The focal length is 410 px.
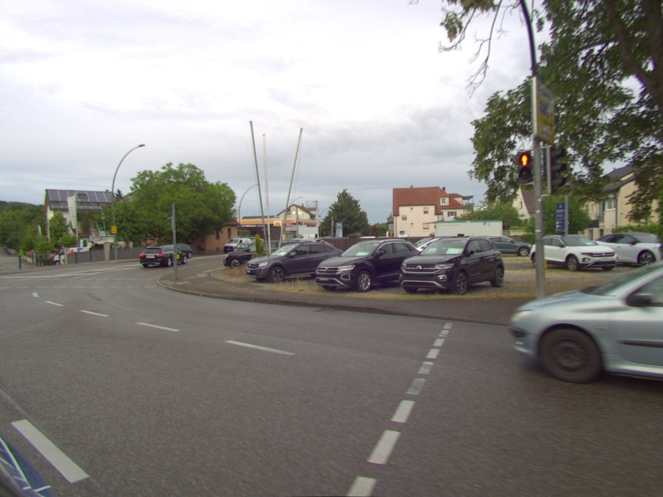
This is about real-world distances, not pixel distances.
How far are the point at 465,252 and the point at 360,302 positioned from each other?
3.54m

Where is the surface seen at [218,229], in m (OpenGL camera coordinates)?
(-14.64, 2.38, -53.74)

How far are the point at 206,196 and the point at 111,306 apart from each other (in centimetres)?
3781

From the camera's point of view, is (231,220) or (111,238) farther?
(231,220)

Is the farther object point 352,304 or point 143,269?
point 143,269

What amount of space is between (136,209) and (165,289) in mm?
36940

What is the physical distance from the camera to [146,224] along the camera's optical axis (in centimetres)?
4318

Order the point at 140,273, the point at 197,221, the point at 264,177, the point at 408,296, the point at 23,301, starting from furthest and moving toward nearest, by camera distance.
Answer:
the point at 197,221 → the point at 140,273 → the point at 264,177 → the point at 23,301 → the point at 408,296

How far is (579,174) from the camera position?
12.0 m

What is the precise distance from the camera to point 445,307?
30.3 ft

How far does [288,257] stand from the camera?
1626 cm

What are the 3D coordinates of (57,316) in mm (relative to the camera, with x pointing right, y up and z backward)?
(-6535, -1586, -9961)

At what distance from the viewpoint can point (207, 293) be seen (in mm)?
13859

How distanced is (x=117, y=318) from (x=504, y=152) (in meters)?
11.0

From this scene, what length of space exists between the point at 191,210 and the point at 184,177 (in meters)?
6.48

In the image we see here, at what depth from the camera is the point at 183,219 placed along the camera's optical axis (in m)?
44.0

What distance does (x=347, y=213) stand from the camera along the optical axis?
218 feet

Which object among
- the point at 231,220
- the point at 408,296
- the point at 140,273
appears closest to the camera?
the point at 408,296

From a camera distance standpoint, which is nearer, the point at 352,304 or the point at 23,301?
the point at 352,304

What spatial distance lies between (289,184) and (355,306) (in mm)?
11719

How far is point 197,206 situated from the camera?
4553 centimetres

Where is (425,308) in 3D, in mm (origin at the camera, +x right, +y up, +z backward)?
(2091, -1292, -9163)

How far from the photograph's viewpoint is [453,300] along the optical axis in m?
10.1
